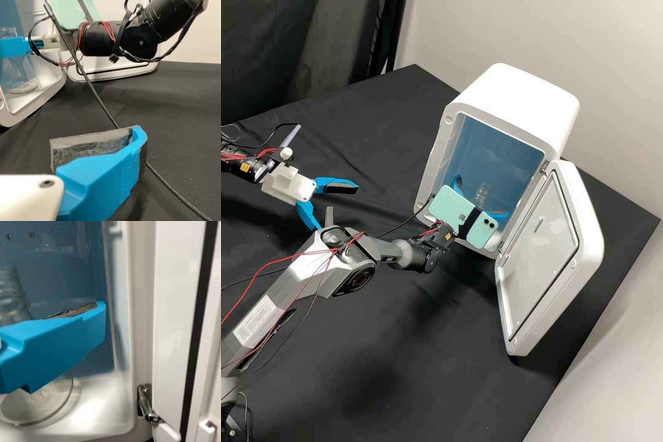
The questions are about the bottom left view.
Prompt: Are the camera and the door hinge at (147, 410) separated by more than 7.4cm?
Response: yep

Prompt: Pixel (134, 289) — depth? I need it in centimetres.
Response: 12.5cm

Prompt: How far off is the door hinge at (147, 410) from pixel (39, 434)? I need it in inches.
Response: 4.1in

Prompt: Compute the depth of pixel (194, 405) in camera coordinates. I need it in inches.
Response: 4.6in

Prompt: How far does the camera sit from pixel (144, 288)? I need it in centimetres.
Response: 12.3cm

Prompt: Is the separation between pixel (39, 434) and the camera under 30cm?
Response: yep

